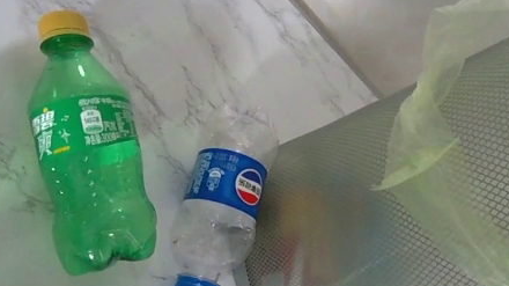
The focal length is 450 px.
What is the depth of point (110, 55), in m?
0.34
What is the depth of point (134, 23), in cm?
36.6
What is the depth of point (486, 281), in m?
0.22
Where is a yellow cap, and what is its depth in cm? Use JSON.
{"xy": [64, 24], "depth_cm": 27.6}
